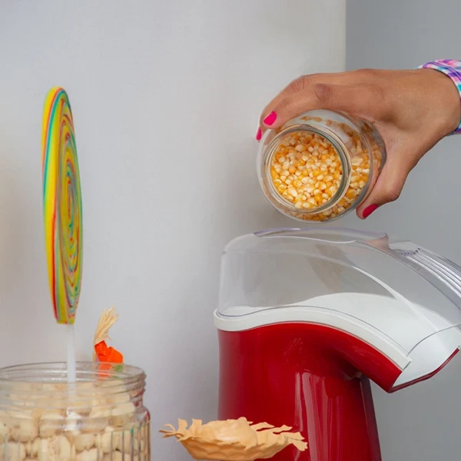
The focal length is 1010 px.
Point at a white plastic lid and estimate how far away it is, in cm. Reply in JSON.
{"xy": [353, 287], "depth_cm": 72.9}
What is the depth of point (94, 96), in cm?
72.1
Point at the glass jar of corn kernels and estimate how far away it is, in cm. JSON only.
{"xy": [320, 165], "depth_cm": 76.8}
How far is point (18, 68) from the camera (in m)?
0.655
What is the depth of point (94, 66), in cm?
71.9
